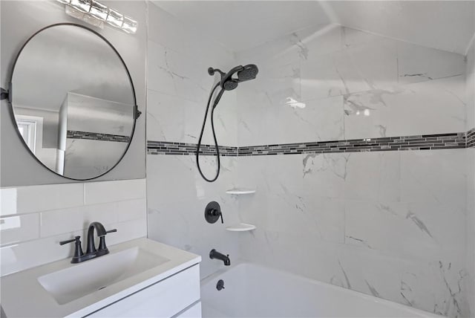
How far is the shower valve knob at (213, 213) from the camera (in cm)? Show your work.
Opposite edges: (213, 201), (213, 223)
Actual span ≈ 18.2 cm
Span in pixels = 223 - 201 = 22 px
Focal length ≈ 240 px
Depth = focal length × actual span / span in pixels = 240 × 18.2 / 22 = 198.5 cm
